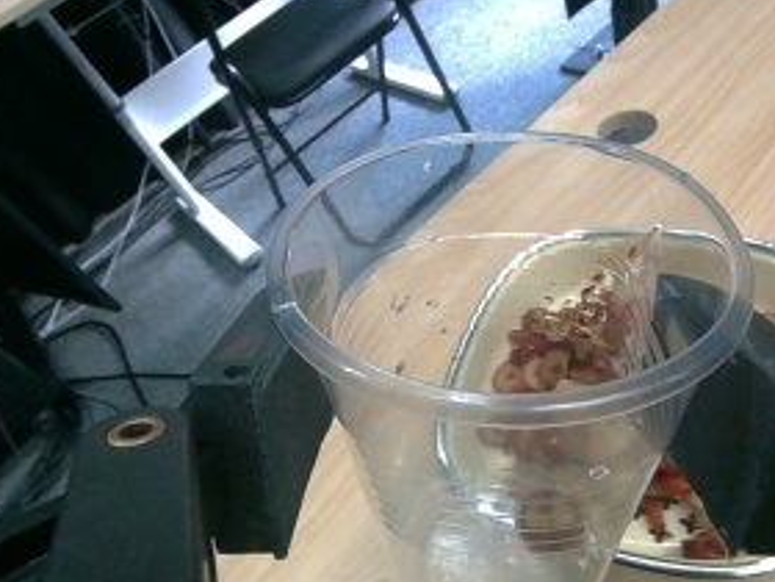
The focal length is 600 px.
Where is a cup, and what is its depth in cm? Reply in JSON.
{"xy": [471, 239], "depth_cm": 13.5}
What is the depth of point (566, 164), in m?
0.117
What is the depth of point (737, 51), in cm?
53.0
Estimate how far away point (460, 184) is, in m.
0.124
